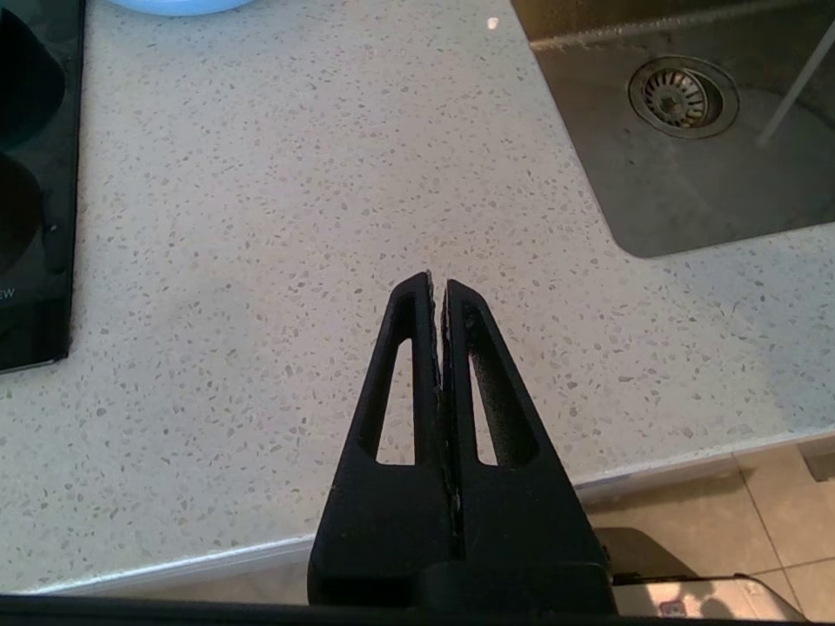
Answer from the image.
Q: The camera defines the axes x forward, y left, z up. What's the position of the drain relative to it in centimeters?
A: [33.7, -18.4, 13.9]
